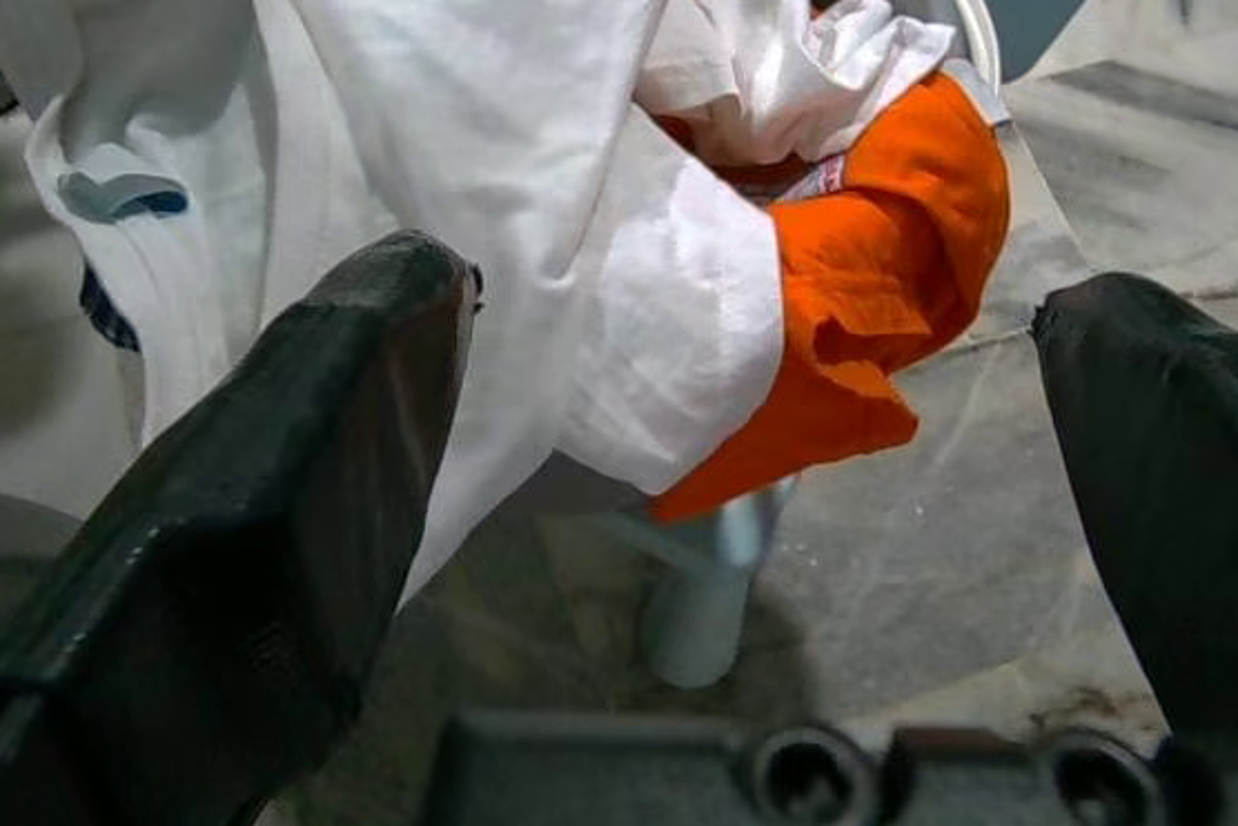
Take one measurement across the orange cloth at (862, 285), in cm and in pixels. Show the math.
Physical size ≈ 15.3 cm
Edges: (789, 473), (944, 77)
Size in pixels = √((944 - 789)² + (473 - 77)²) = 425 px
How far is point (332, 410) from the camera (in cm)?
6.6
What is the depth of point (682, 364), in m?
0.261
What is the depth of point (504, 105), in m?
0.259
